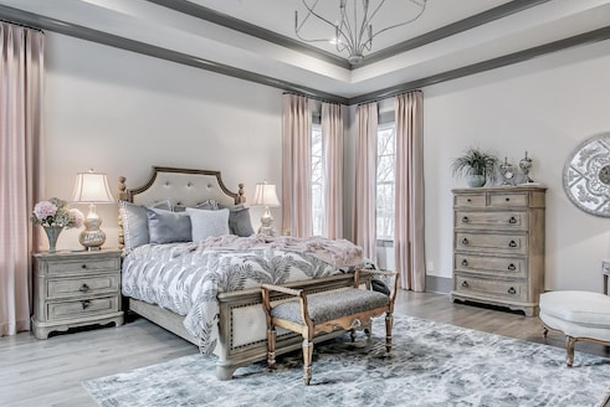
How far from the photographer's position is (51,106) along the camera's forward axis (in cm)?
417

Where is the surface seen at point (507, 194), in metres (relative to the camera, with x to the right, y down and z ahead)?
(2.29, -0.11, 4.68)

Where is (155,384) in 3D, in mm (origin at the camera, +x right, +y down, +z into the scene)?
(-977, 1185, 2723)

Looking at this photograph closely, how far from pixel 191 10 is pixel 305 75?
71.2 inches

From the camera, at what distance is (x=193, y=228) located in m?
4.52

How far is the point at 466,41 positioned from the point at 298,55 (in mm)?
2057

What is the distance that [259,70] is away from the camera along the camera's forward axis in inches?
221

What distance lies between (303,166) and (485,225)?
269 centimetres

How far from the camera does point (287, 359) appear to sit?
3153mm

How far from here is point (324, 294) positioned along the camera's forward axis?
3210 millimetres

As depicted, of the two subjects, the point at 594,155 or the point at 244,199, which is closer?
the point at 594,155

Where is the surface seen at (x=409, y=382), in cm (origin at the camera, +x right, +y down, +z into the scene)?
(69, 118, 273)

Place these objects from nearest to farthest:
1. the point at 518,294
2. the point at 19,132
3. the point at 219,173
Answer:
the point at 19,132, the point at 518,294, the point at 219,173

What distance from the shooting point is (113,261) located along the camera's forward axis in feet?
13.4

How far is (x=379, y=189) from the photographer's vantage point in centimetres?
660

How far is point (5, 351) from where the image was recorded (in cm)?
335

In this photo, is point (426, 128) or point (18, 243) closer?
point (18, 243)

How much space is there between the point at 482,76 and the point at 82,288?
5203 mm

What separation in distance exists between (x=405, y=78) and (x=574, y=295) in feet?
12.0

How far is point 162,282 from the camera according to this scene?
11.2 ft

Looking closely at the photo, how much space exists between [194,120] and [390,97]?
3001 mm

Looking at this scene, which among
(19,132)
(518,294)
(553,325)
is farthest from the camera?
(518,294)
